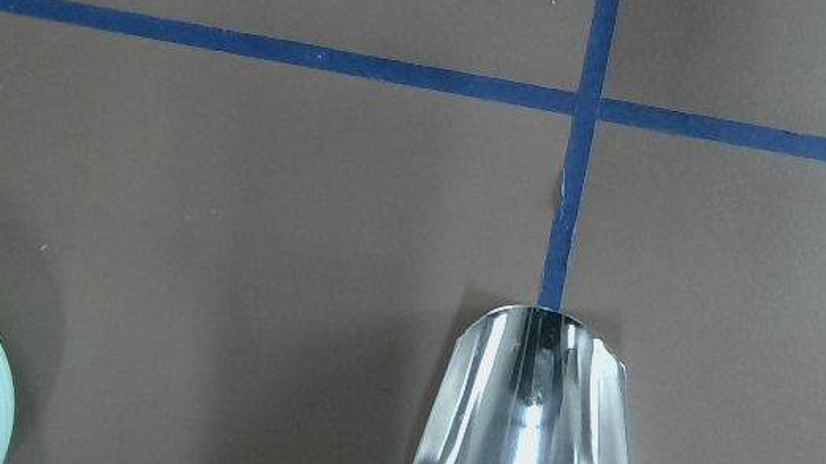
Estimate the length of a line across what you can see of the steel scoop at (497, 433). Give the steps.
Actual size ≈ 8.3 cm
Opposite edges: (424, 433), (627, 433)
Apparent size = 627 − 424 = 203 px
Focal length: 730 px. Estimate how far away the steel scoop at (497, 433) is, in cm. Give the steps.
Distance from the camera = focal length × actual size / apparent size = 730 × 8.3 / 203 = 29.8 cm
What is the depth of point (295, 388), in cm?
32.3
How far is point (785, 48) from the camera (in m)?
0.312
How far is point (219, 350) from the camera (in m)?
0.324
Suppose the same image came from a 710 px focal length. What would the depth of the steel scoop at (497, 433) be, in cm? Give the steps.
Distance from the camera = focal length × actual size / apparent size = 710 × 8.3 / 203 = 29.0 cm
